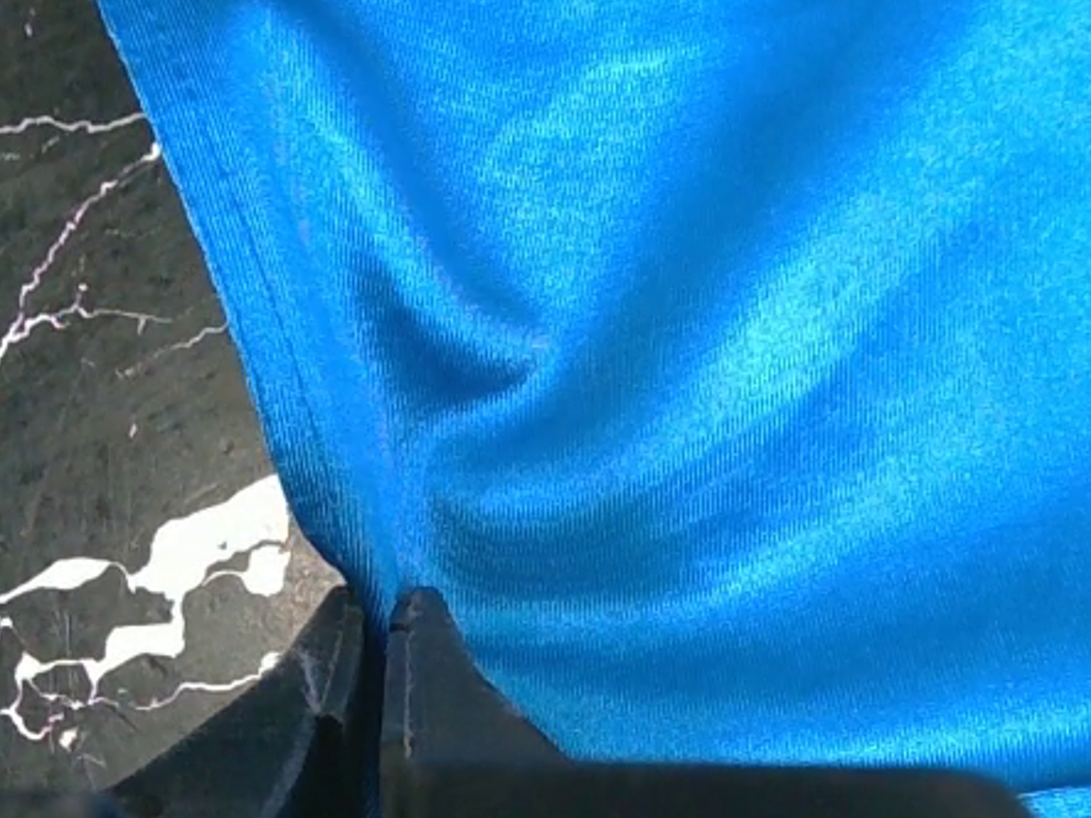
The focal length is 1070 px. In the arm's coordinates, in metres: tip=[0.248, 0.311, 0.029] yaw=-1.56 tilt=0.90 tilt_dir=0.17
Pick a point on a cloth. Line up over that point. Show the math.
Cloth: at (843, 240)
Going straight down, the gripper lands at: (398, 601)
Gap right in the picture: about 0.064 m
Gap up in the picture: about 0.051 m
Picture right, in the arm's axes = (cos(yaw), sin(yaw)) = (cos(-1.56), sin(-1.56)) = (0.011, -1.000)
Picture up, in the arm's axes = (-sin(yaw), cos(yaw)) = (1.000, 0.011)
Move = gap right * picture right + gap up * picture up = 0.064 * (0.011, -1.000) + 0.051 * (1.000, 0.011) = (0.052, -0.063) m
Goal = tip + move = (0.248, 0.311) + (0.052, -0.063) = (0.300, 0.248) m
Length of the move = sqrt(0.052^2 + (-0.063)^2) = 0.082 m
Lined up to begin with (within 0.02 m)? 0.082 >= 0.02, so no
